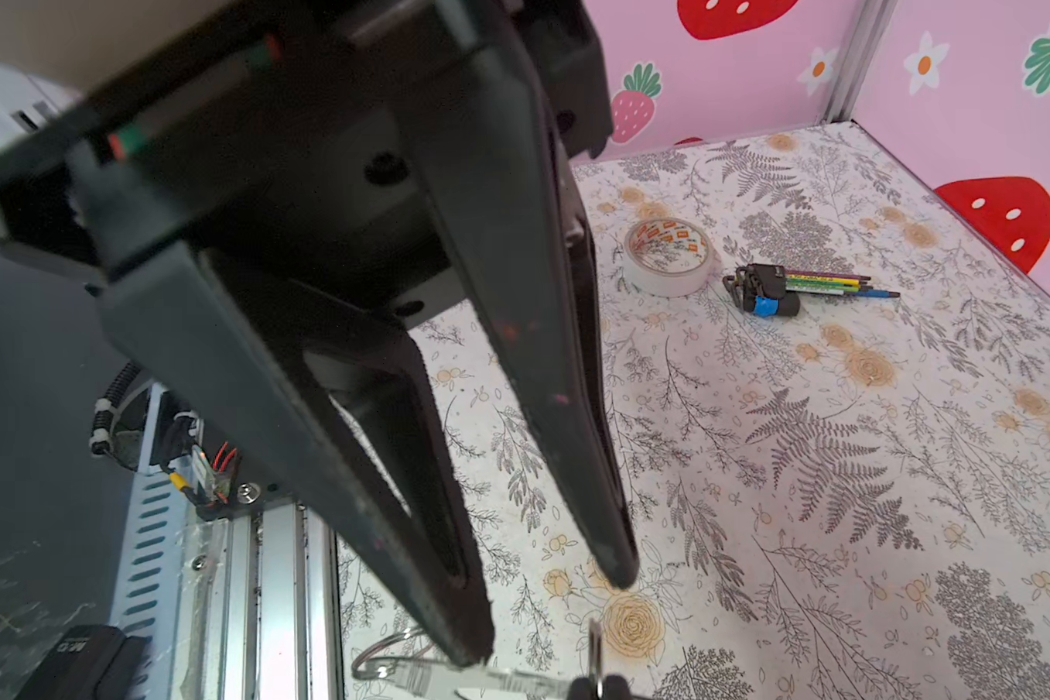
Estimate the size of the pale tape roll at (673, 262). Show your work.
True span ≈ 8.9 cm
Edges: (628, 257), (717, 257)
Span in pixels = 717 − 628 = 89 px
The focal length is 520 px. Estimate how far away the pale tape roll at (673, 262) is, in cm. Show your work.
Depth = focal length × true span ÷ span in pixels = 520 × 8.9 ÷ 89 = 52.0 cm
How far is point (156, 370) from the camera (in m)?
0.079
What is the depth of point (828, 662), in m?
0.338
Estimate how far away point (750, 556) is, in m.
0.376
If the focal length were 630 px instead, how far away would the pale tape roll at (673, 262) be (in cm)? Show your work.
Depth = focal length × true span ÷ span in pixels = 630 × 8.9 ÷ 89 = 63.0 cm
